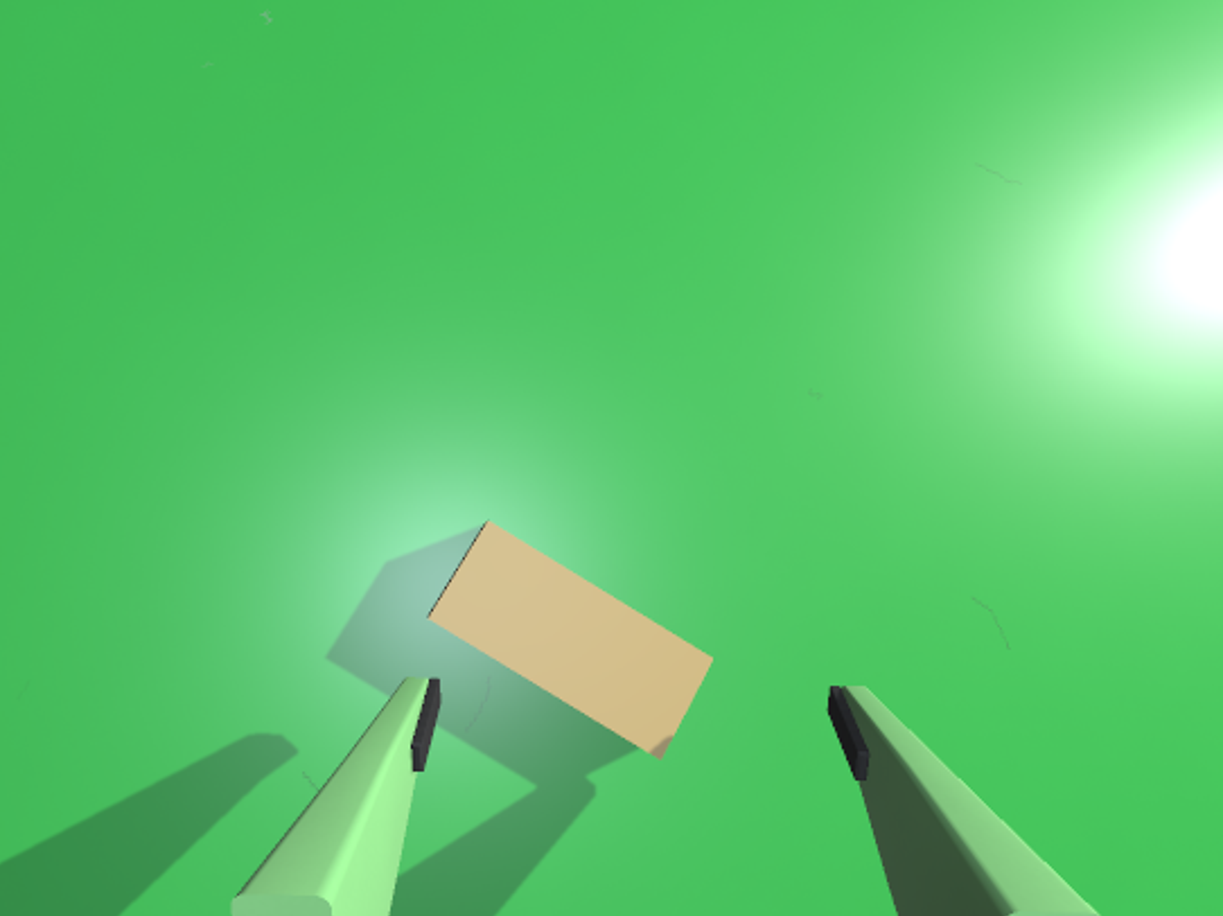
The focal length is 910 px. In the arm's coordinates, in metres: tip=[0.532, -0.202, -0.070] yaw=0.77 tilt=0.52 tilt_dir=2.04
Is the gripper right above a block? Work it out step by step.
Block: pixel (572, 639)
Spot straight below the gripper: (620, 686)
Offset right in the picture ~ -0.009 m
Offset up in the picture ~ 0.009 m
Picture right, in the arm's axes = (cos(yaw), sin(yaw)) = (cos(0.77), sin(0.77)) = (0.718, 0.696)
Picture up, in the arm's axes = (-sin(yaw), cos(yaw)) = (-0.696, 0.718)
Move = offset right * picture right + offset up * picture up = -0.009 * (0.718, 0.696) + 0.009 * (-0.696, 0.718) = (-0.013, 0.000) m
New position = tip + move = (0.532, -0.202) + (-0.013, 0.000) = (0.519, -0.202) m
Distance to move = sqrt((-0.013)**2 + 0.000**2) = 0.013 m
Lined up (within 0.02 m)? 0.013 < 0.02, so yes
